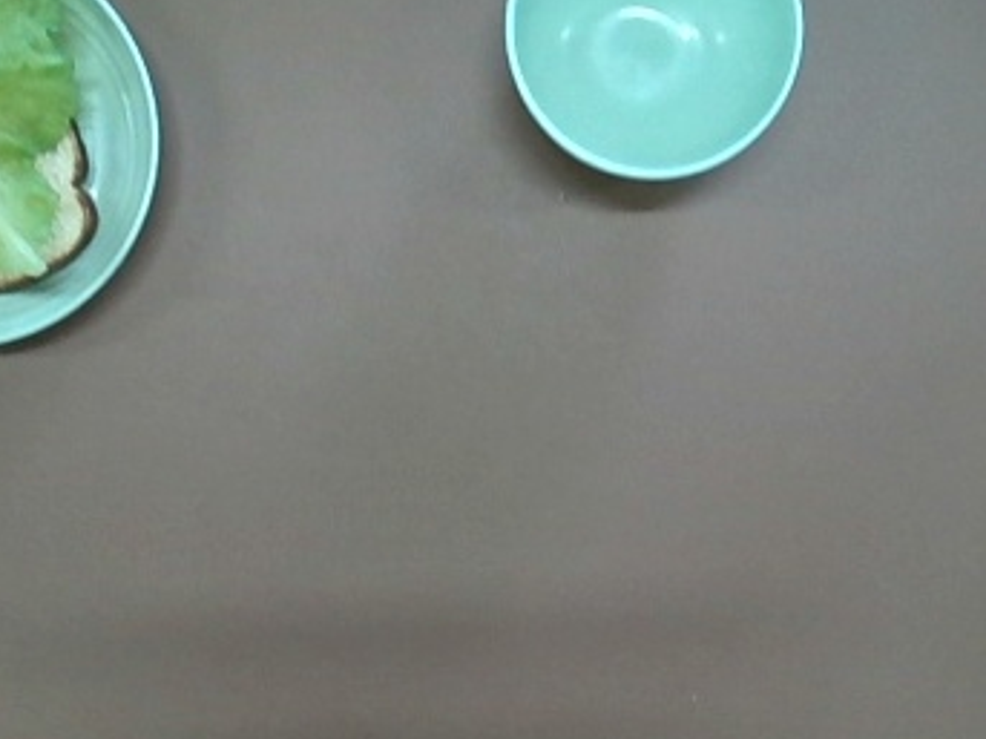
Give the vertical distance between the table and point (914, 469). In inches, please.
0.0
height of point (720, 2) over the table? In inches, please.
0.8
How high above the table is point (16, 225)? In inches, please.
1.3
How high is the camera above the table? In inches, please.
22.2
